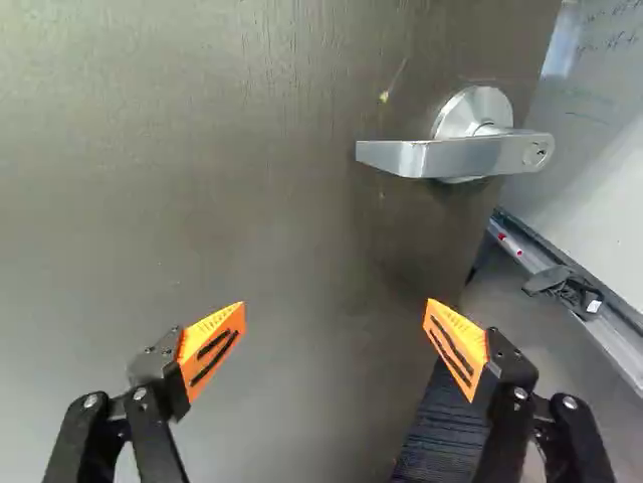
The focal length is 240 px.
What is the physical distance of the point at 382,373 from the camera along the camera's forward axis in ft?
1.304

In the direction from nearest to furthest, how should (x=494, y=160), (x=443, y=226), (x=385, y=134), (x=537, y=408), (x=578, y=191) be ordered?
1. (x=537, y=408)
2. (x=494, y=160)
3. (x=385, y=134)
4. (x=443, y=226)
5. (x=578, y=191)

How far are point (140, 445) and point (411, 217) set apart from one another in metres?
0.255

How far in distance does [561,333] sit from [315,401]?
81.3 centimetres

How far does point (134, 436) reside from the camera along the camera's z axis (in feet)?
0.291

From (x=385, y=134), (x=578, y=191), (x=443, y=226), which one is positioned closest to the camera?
(x=385, y=134)

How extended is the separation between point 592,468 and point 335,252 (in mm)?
210

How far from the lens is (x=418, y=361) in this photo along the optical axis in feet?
1.350

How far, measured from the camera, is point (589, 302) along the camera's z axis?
1.670ft

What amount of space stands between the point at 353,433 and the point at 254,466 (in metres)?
0.191

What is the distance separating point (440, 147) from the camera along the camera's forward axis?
0.146 meters

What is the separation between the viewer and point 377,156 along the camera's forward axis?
17.6 centimetres

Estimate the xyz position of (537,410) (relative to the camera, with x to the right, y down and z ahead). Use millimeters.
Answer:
(89, 68, 101)

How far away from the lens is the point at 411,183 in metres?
0.236

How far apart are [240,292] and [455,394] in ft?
3.743

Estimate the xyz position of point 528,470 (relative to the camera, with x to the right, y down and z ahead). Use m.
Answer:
(0.602, 0.662, 0.696)

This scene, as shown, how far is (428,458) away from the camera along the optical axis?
824 mm

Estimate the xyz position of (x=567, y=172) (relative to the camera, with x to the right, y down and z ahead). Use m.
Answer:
(0.641, -0.216, 0.635)

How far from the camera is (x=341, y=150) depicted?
20.2cm

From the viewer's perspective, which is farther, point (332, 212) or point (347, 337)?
point (347, 337)

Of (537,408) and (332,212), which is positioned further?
(332,212)

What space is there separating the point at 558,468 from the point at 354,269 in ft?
0.670

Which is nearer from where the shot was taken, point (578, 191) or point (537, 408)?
point (537, 408)
